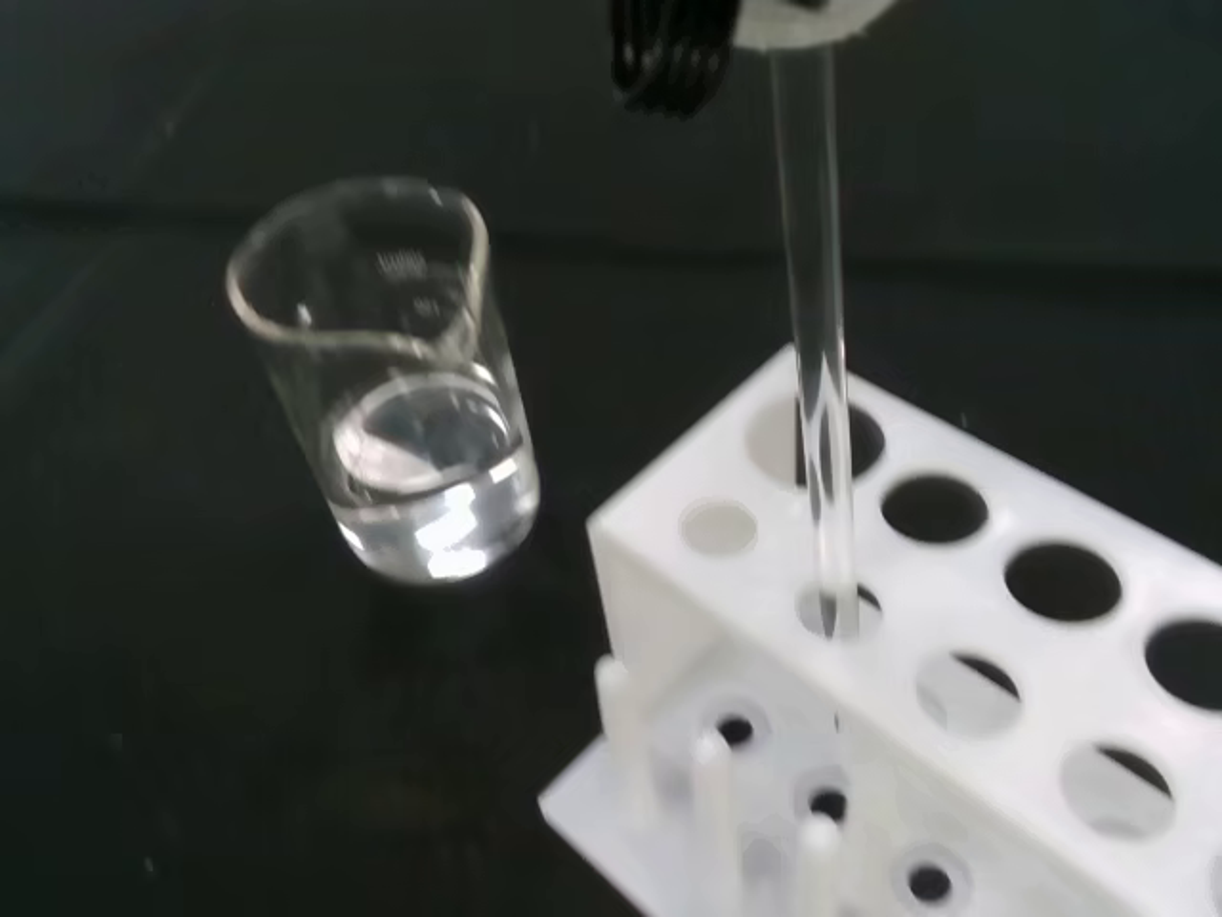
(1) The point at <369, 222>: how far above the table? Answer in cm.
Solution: about 8.9 centimeters
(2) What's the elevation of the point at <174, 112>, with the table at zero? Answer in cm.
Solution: about 0.0 centimeters
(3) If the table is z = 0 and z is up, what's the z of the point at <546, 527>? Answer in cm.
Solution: about 0.0 centimeters
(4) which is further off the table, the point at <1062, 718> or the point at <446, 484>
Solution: the point at <1062, 718>
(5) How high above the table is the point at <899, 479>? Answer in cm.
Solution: about 8.9 centimeters
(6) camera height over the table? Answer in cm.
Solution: about 28.1 centimeters
